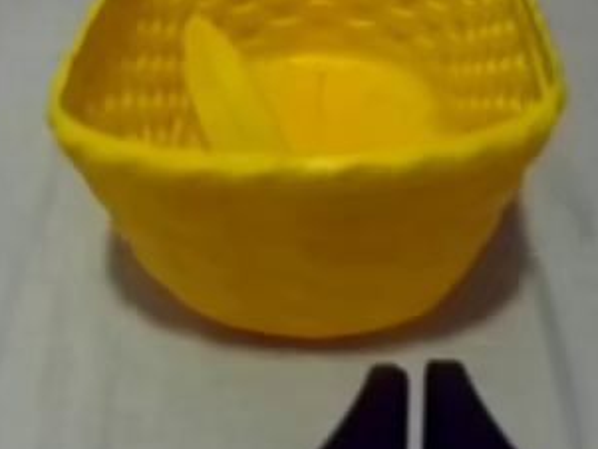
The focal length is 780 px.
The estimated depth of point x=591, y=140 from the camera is 15.1 inches.
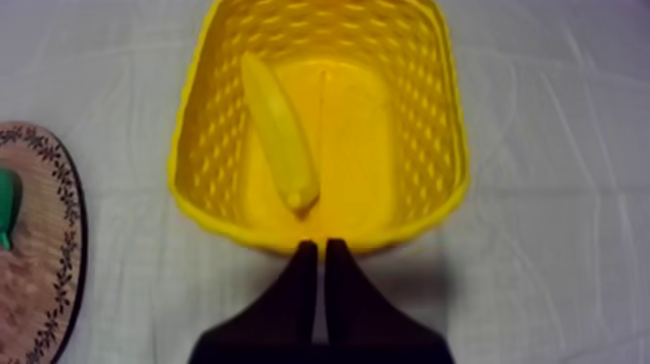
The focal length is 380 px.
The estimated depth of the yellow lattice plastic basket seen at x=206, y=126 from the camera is 10.0 inches.
